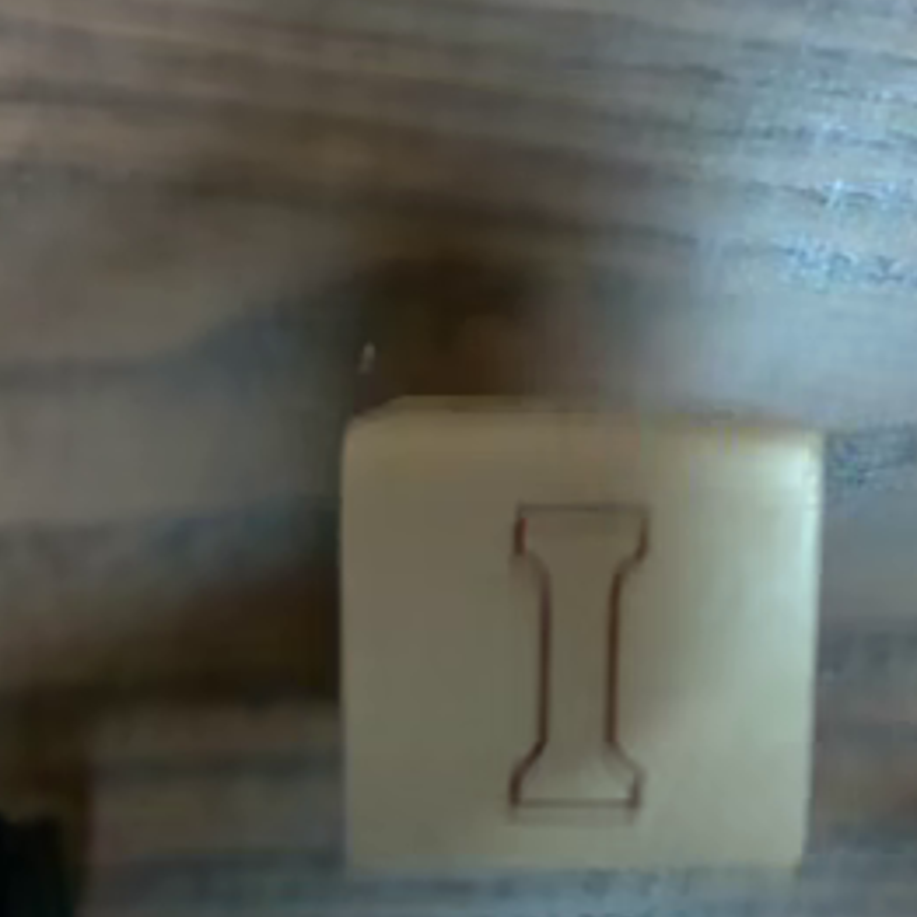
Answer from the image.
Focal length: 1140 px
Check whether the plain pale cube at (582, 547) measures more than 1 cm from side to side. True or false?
true
